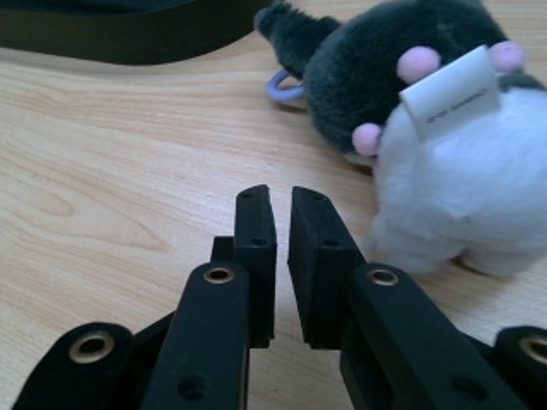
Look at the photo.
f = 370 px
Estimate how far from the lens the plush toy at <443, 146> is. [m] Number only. 0.088
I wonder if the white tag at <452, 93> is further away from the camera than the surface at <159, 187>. No
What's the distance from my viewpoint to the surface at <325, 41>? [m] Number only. 0.129
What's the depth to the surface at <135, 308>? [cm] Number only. 12.7
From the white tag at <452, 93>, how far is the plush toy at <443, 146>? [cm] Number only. 1.2
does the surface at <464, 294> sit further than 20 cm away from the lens No
